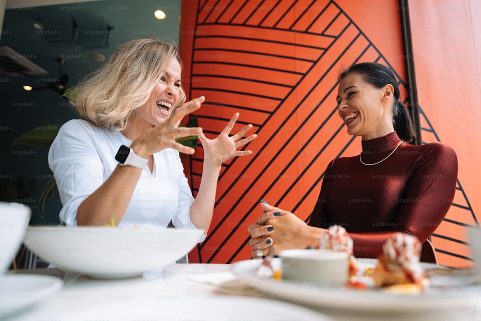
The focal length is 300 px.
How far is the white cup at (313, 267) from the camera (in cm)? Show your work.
Edge pixels: (280, 262), (348, 268)
Physical size ~ 9.8 cm
Size in pixels = sqrt((348 - 280)**2 + (268 - 262)**2) = 68 px
Depth = focal length * physical size / size in pixels = 300 * 9.8 / 68 = 43.2 cm
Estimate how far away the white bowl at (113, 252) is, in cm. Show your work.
Edge pixels: (23, 242), (199, 242)
Physical size ~ 29.8 cm
Size in pixels = 199 - 23 = 176 px
Depth = focal length * physical size / size in pixels = 300 * 29.8 / 176 = 50.8 cm
